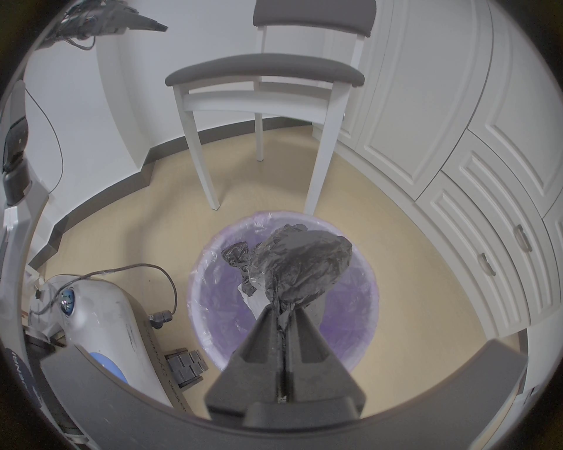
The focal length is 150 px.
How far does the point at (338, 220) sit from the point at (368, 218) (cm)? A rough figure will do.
14 cm
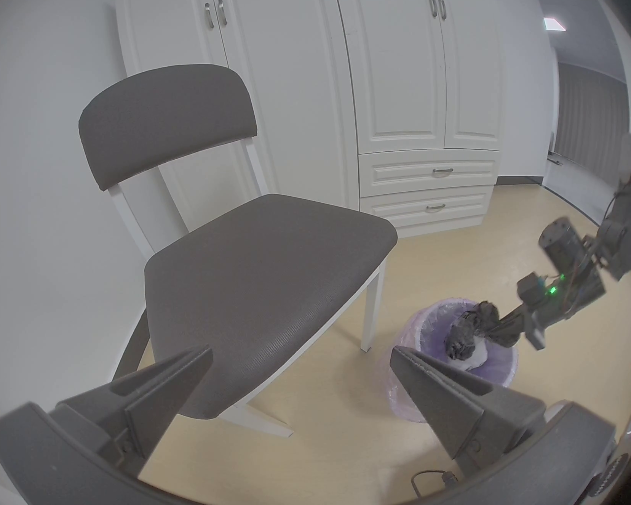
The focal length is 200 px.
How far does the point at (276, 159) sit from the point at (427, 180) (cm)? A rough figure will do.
65 cm
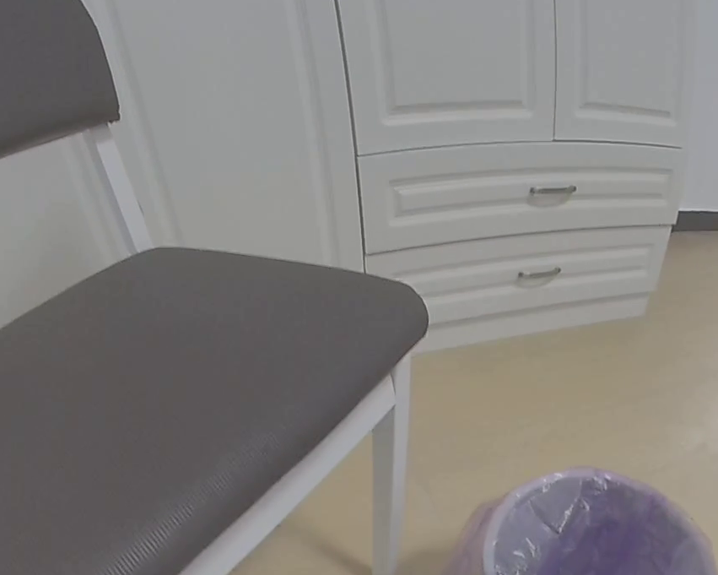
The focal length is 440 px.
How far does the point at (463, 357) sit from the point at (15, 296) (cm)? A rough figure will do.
96 cm
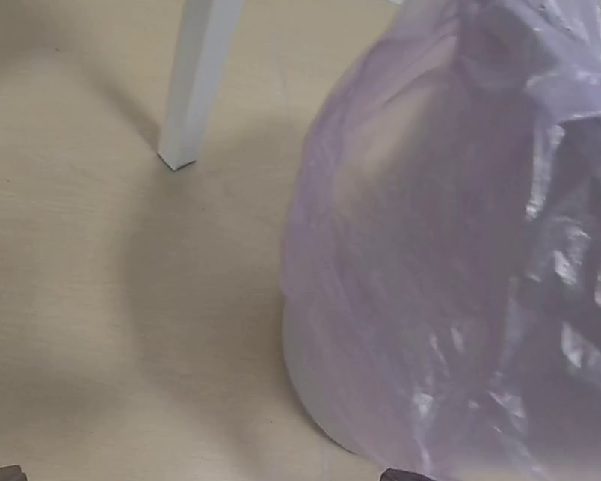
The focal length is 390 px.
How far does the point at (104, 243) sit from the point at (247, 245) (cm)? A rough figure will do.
11 cm
